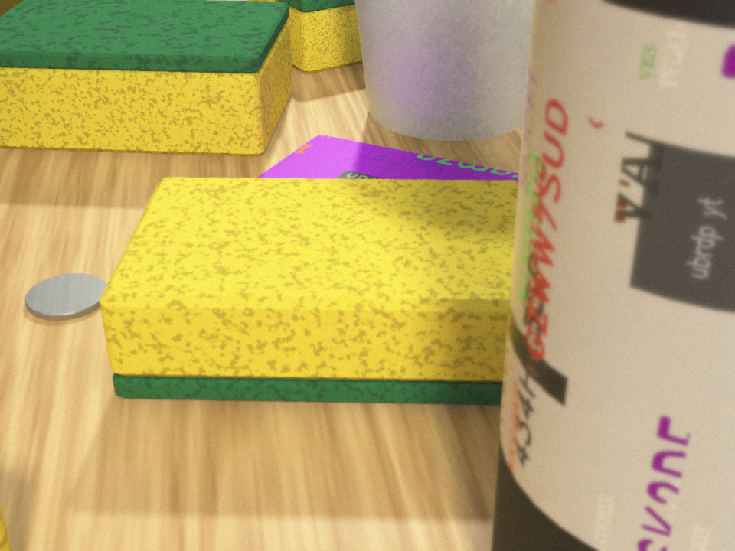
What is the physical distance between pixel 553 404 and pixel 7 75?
0.896 ft

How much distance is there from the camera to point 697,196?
111 mm

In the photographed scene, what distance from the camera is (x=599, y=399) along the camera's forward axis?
5.15 inches

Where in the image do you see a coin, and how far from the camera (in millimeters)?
[65, 296], 274 millimeters

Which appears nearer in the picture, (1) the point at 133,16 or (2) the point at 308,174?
(2) the point at 308,174

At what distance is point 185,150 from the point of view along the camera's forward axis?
358 millimetres

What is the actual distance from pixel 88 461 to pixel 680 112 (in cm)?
15.6

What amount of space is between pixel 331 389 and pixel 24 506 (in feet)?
0.23

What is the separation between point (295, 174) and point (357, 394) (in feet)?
0.42

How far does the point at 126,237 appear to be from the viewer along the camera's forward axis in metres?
0.31

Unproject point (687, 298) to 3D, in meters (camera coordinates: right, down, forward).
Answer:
(0.037, 0.003, 0.117)

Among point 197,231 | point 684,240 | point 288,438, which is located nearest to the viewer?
point 684,240

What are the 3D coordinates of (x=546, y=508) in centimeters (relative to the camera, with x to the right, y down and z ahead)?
(2.6, 3.4, 14.7)

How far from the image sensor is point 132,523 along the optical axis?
20.3 centimetres

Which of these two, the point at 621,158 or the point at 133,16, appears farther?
the point at 133,16

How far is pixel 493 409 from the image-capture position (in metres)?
0.23

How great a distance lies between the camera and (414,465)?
0.712 feet

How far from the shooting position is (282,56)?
385 mm
